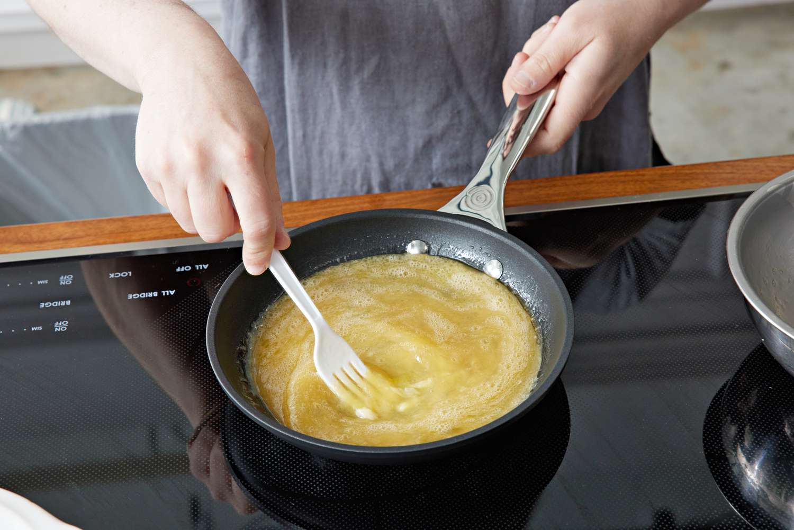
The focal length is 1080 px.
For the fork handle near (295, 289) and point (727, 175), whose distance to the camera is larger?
point (727, 175)
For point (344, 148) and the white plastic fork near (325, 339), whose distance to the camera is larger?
point (344, 148)
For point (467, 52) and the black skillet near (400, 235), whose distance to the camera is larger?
point (467, 52)
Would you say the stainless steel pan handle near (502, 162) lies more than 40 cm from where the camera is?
Yes.
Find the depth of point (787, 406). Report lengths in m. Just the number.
0.62
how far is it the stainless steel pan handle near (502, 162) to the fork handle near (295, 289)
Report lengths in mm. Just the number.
168
